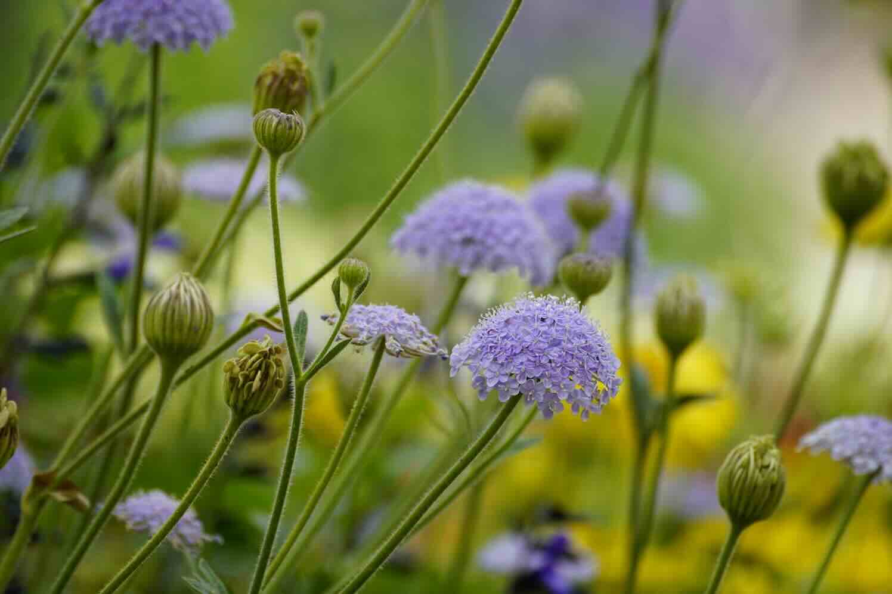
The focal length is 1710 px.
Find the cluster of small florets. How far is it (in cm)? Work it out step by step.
Pixel: (541, 357)
Endpoints: (465, 339), (621, 380)
Apparent span = √((621 − 465)² + (380 − 339)²) = 161 px
Real span ≈ 3.7 cm
Distance = focal length × real span ÷ apparent span = 1710 × 3.7 ÷ 161 = 39.3 cm
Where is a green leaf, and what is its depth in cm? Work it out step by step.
Pixel: (111, 310)
Endpoints: (102, 272), (121, 353)
Apparent span = √((121 − 102)² + (353 − 272)²) = 83 px
Real span ≈ 2.2 cm
Distance = focal length × real span ÷ apparent span = 1710 × 2.2 ÷ 83 = 45.3 cm
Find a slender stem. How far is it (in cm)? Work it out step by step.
Pixel: (359, 450)
Endpoints: (269, 588), (467, 278)
Apparent span = √((467 − 269)² + (588 − 278)²) = 368 px
Real span ≈ 11.0 cm
Distance = focal length × real span ÷ apparent span = 1710 × 11.0 ÷ 368 = 51.1 cm
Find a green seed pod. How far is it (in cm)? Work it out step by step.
Pixel: (751, 481)
Endpoints: (739, 526), (764, 435)
Apparent span = √((764 − 739)² + (526 − 435)²) = 94 px
Real span ≈ 2.5 cm
Distance = focal length × real span ÷ apparent span = 1710 × 2.5 ÷ 94 = 45.5 cm
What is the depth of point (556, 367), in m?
0.393
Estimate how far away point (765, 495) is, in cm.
44.4
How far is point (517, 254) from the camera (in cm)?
52.0
